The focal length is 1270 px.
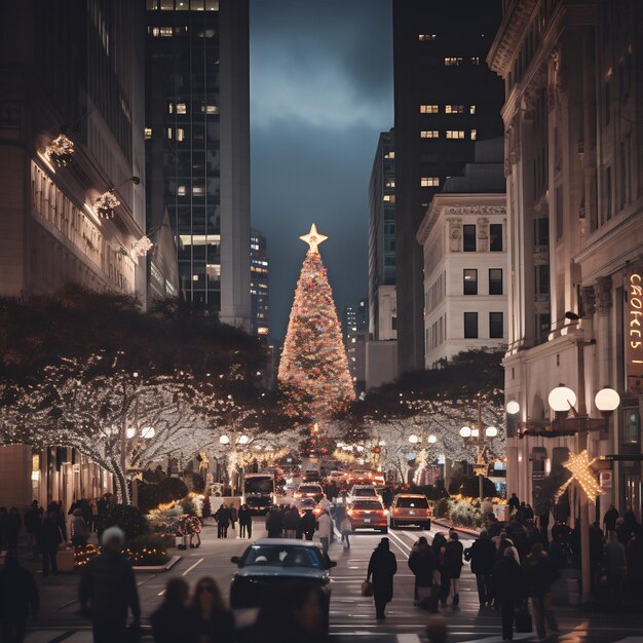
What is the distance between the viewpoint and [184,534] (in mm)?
47719

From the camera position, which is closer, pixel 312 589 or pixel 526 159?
pixel 312 589

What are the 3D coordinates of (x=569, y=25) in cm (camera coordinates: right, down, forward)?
(1104, -1319, 5653)

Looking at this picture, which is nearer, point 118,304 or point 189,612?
point 189,612

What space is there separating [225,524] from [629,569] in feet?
88.6

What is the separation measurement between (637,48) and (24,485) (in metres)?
33.3

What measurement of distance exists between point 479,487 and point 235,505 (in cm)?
1597

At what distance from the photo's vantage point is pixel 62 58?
236 ft

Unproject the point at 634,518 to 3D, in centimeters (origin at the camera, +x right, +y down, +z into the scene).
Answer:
(860, 541, 3491)

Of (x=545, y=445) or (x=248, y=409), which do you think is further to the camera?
(x=248, y=409)

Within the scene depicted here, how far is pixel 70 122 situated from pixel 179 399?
27965mm

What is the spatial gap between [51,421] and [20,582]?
97.6 ft

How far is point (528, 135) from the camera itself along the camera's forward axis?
70375 millimetres

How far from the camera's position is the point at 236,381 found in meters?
66.7

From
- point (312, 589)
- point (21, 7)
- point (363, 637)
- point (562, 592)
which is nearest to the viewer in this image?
point (312, 589)

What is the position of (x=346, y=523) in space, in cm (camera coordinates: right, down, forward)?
(92, 738, 4644)

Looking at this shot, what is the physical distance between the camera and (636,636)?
75.3ft

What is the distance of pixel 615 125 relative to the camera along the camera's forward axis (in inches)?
1849

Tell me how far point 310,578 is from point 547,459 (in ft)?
141

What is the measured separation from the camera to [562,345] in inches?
2263

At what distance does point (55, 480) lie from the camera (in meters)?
69.3

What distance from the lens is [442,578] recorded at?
94.7 ft

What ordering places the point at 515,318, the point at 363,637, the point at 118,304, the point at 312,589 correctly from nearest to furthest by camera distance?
1. the point at 312,589
2. the point at 363,637
3. the point at 118,304
4. the point at 515,318
